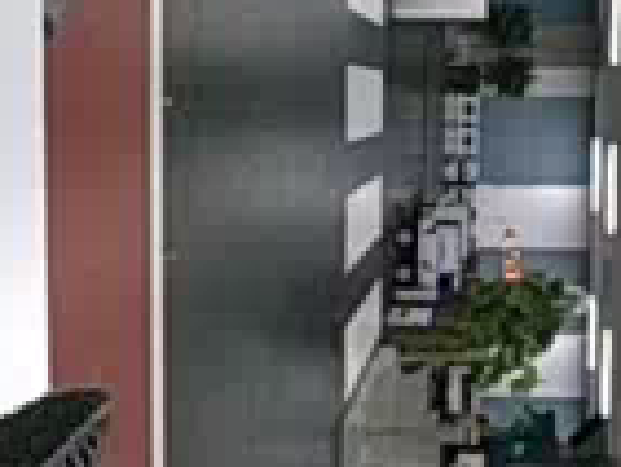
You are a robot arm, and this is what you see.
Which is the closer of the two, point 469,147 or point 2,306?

Point 2,306

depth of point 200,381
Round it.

12 feet

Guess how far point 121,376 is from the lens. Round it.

10 feet

